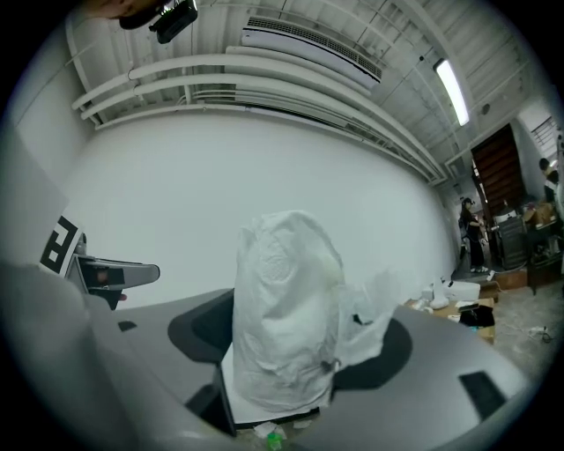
Along the camera's viewing axis, the surface at x=267, y=198 is 83 centimetres out.
Comparing the surface at x=381, y=248 and the surface at x=201, y=136, the more distant object is the surface at x=381, y=248.
The camera sees the surface at x=190, y=236 at a depth of 63 centimetres.
Out of the surface at x=362, y=255 and the surface at x=228, y=263, closest to the camera is the surface at x=228, y=263.
